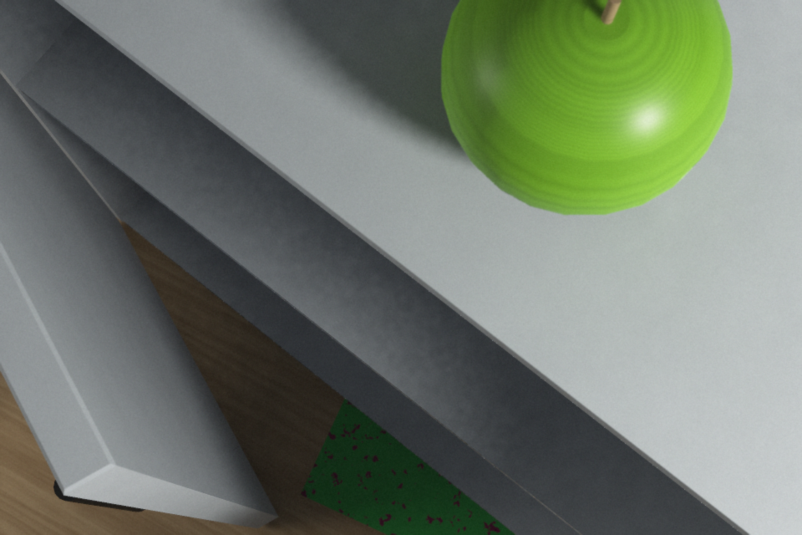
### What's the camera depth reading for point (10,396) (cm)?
78.9 cm

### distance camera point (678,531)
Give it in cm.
53.7 cm

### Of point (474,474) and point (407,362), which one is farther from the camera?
point (474,474)

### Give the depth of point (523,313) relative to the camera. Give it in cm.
31.3 cm

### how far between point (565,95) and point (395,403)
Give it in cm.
53.4 cm

